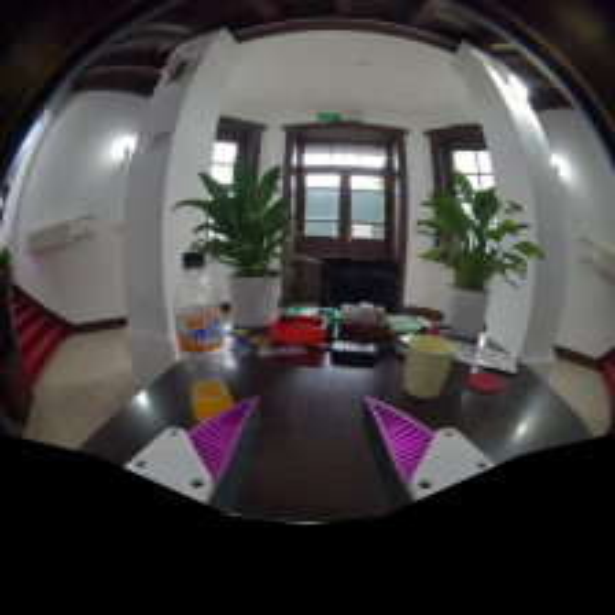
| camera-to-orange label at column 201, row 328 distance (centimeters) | 25.8 |
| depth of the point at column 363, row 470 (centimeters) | 22.7 |
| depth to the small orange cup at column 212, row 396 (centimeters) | 29.5 |
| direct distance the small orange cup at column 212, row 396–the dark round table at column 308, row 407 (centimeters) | 15.3 |
